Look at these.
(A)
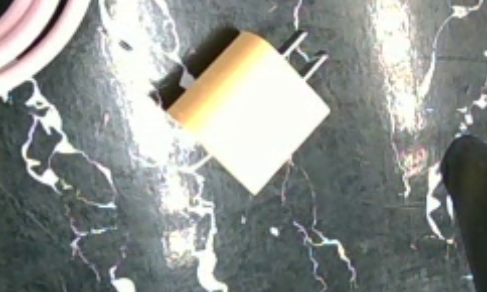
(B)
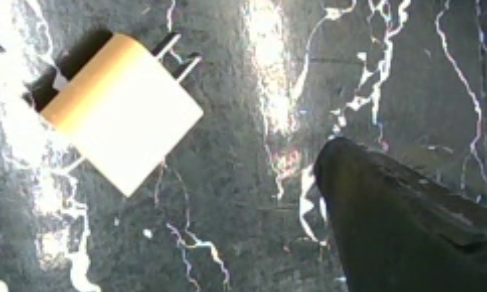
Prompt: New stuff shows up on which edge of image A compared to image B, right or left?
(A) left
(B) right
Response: (A)

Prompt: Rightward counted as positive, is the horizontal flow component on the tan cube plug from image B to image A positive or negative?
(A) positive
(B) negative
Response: (A)

